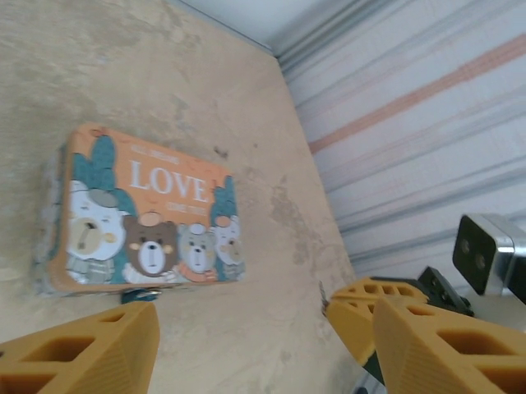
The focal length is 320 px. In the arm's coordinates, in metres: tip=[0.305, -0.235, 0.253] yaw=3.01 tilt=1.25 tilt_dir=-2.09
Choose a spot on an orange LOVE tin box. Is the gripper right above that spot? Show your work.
Orange LOVE tin box: pixel (140, 213)
Spot straight below the gripper: (1, 371)
Error right in the image ≈ 0.031 m
Error up in the image ≈ 0.112 m
Image right, in the arm's axes = (cos(yaw), sin(yaw)) = (cos(3.01), sin(3.01)) = (-0.991, 0.131)
Image up, in the arm's axes = (-sin(yaw), cos(yaw)) = (-0.131, -0.991)
Move = error right × image right + error up × image up = 0.031 × (-0.991, 0.131) + 0.112 × (-0.131, -0.991) = (-0.045, -0.107) m
Target = tip + move = (0.305, -0.235) + (-0.045, -0.107) = (0.260, -0.342) m
Length of the move = √((-0.045)² + (-0.107)²) = 0.116 m
Lined up (within 0.02 m)? 0.116 ≥ 0.02, so no
